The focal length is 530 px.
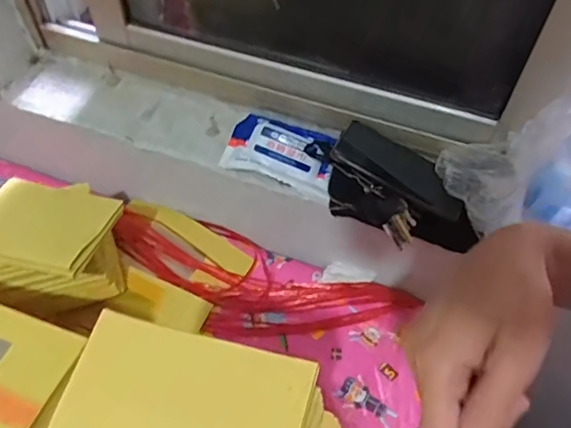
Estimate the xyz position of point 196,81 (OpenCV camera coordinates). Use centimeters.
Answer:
(-12.5, -18.6, 74.0)

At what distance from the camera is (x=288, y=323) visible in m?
0.709

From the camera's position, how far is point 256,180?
0.687 meters

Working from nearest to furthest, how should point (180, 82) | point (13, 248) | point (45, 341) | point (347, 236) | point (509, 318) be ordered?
point (509, 318), point (45, 341), point (13, 248), point (347, 236), point (180, 82)

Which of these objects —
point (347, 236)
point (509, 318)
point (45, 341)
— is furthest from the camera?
point (347, 236)

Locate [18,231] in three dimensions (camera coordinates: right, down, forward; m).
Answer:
(-0.309, 0.021, 0.608)

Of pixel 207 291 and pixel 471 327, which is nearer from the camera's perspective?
pixel 471 327

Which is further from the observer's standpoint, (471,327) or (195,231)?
(195,231)

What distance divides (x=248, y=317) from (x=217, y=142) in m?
0.243

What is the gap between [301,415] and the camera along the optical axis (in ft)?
1.092

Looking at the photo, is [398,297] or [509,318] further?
[398,297]

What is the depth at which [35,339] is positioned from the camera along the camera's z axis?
1.638ft

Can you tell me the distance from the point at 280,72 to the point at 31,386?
0.453 metres

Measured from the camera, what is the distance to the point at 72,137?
76.7cm

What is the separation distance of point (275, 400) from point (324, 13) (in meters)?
0.965

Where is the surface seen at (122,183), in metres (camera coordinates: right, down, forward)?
(-0.254, -0.048, 0.818)

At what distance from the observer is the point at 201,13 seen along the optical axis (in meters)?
0.964

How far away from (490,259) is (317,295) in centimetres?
45.8

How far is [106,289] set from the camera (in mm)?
688

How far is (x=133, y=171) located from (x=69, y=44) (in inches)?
8.59

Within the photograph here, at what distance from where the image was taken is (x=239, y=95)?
72.8cm

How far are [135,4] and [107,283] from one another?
0.376 meters

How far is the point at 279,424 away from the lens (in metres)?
0.331
